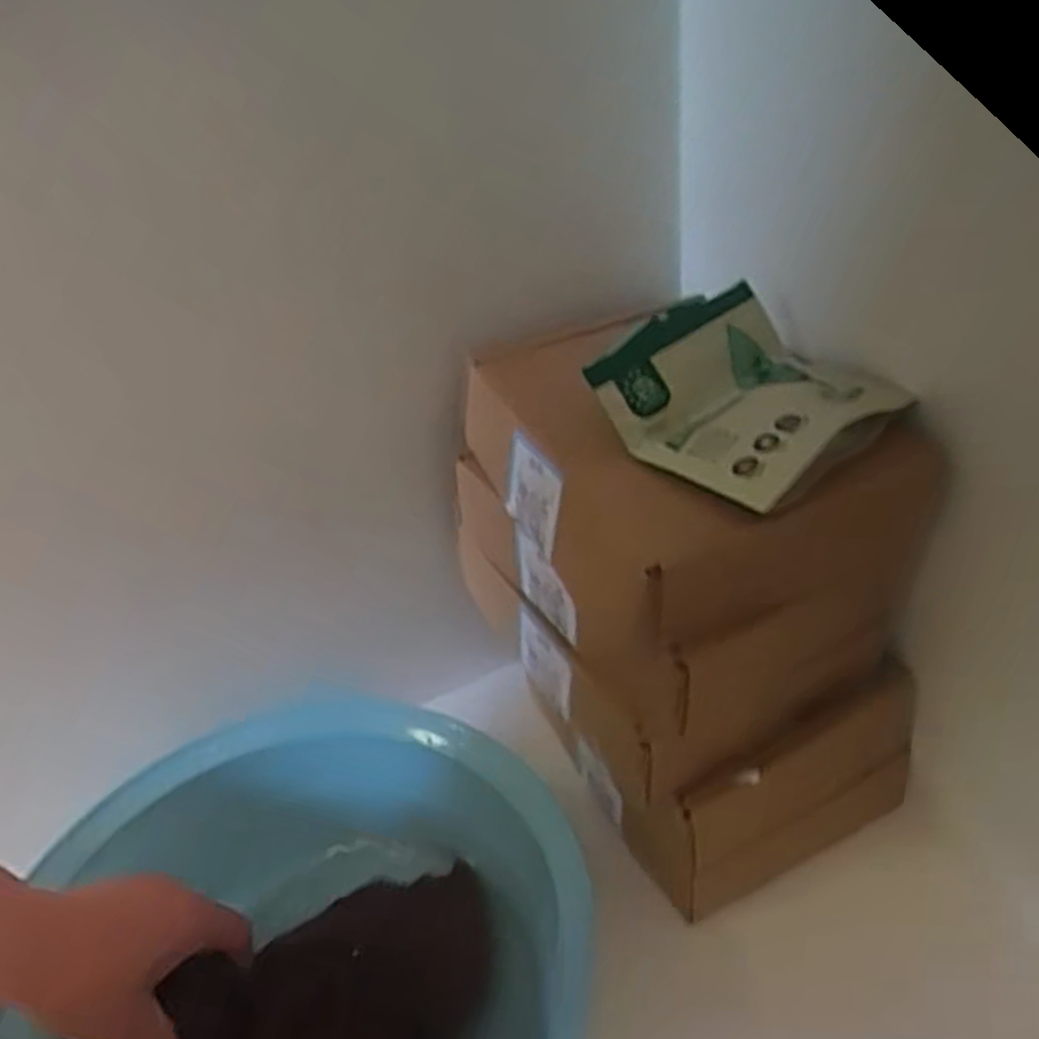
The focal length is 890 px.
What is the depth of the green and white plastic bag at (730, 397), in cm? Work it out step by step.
Edge pixels: (585, 367), (913, 403)
Physical span ≈ 15.6 cm
Span in pixels = √((913 - 585)² + (403 - 367)²) = 330 px
Depth = focal length · physical span / span in pixels = 890 · 15.6 / 330 = 42.1 cm
